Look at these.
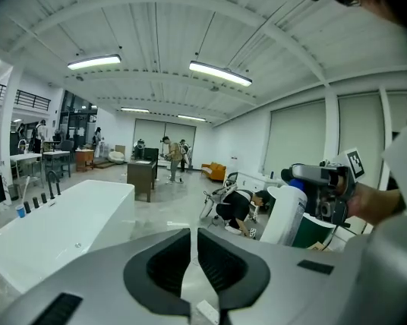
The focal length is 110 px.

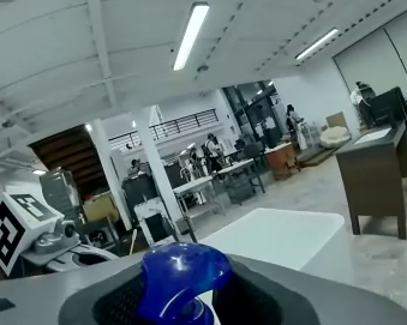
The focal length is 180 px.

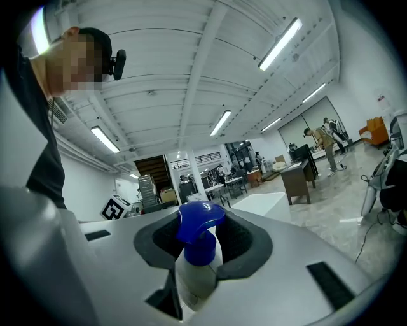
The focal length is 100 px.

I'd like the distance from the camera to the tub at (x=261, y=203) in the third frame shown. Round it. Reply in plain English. Roughly 1.3 meters from the viewpoint.
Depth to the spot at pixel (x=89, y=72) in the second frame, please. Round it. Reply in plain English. Looks like 2.3 meters.
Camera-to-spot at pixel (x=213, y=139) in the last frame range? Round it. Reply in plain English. I'd estimate 4.6 meters.
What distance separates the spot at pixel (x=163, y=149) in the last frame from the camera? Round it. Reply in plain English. The depth is 3.8 meters.
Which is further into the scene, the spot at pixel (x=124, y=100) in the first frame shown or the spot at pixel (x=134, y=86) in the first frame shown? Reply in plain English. The farther one is the spot at pixel (x=124, y=100) in the first frame shown.
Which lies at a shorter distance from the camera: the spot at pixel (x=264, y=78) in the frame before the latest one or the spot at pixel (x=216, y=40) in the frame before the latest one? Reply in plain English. It looks like the spot at pixel (x=216, y=40) in the frame before the latest one is nearer.
